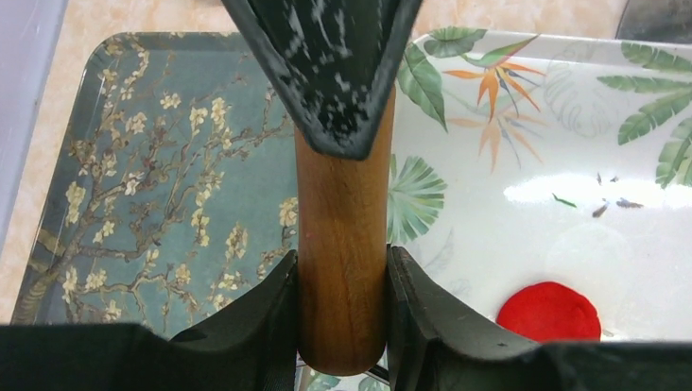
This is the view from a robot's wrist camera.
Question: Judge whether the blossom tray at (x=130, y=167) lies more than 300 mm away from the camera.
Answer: yes

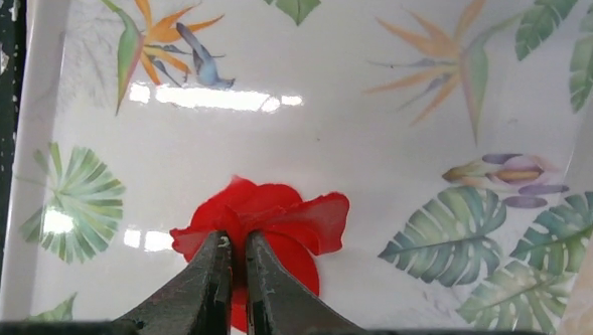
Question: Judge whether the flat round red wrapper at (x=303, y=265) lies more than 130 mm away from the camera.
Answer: yes

